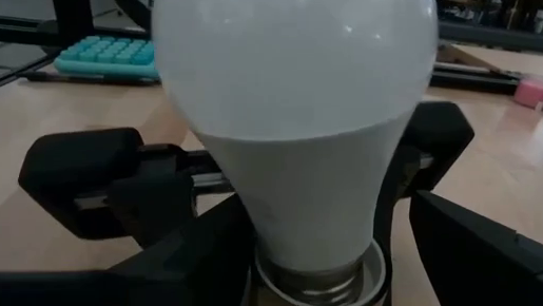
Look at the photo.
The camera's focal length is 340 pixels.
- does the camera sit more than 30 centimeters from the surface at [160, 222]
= no
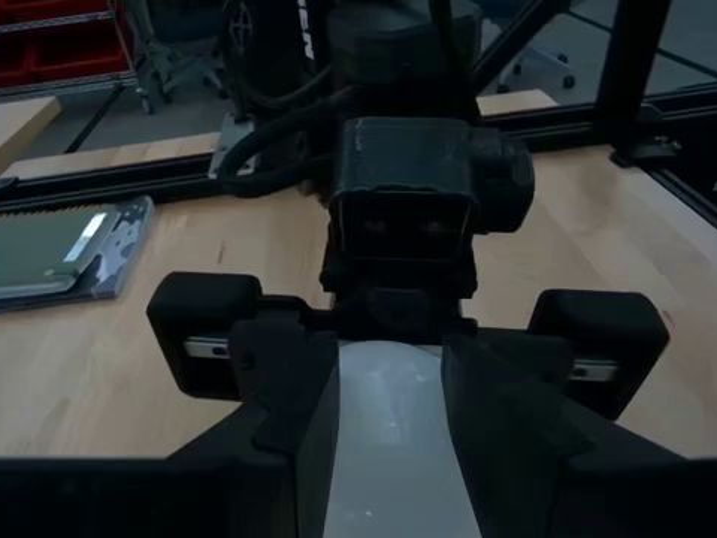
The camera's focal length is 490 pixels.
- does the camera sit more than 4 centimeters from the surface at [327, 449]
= yes
